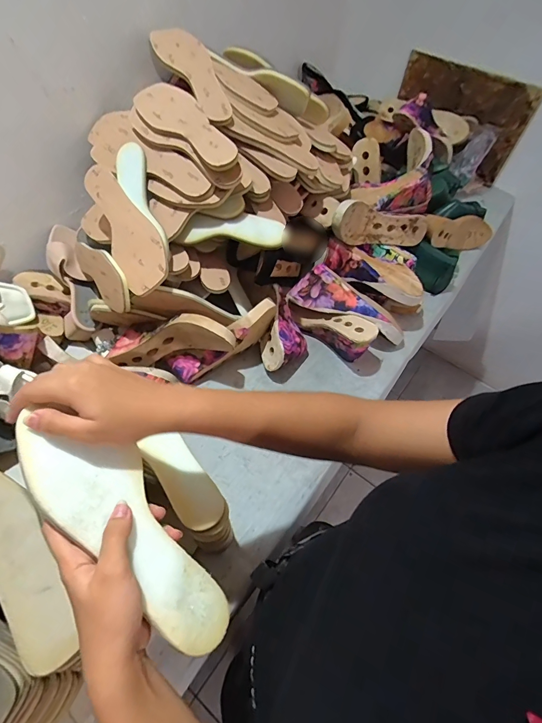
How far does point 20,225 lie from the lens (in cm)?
71.2

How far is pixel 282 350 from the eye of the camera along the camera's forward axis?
669 millimetres

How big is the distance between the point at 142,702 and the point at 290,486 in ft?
1.195

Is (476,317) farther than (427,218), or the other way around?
(476,317)

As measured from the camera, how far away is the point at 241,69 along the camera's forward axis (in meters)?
0.722

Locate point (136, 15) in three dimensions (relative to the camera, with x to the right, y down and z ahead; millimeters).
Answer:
(-238, -612, 660)

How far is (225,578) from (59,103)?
0.812 metres

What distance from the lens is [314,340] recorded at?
0.767m

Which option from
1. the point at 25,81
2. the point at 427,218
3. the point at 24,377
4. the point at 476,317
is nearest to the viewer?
the point at 24,377

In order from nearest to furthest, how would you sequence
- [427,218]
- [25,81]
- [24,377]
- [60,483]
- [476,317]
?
[60,483]
[24,377]
[25,81]
[427,218]
[476,317]

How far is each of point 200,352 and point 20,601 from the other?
1.396ft

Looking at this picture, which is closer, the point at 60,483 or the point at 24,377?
the point at 60,483

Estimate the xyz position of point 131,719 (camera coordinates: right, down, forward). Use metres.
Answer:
(-0.091, 0.234, 0.244)

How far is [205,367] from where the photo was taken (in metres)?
0.685

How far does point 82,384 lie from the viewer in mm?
300

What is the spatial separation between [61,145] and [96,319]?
1.061ft

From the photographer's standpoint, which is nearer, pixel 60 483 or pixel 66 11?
pixel 60 483

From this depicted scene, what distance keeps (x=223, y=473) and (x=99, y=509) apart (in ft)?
1.047

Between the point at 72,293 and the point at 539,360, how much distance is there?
1809 millimetres

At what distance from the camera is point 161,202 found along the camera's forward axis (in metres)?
0.632

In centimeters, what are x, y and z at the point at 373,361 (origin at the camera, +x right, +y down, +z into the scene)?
(20.7, 0.0, 74.8)

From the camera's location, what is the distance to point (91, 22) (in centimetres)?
61.5

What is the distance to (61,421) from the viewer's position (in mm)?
295
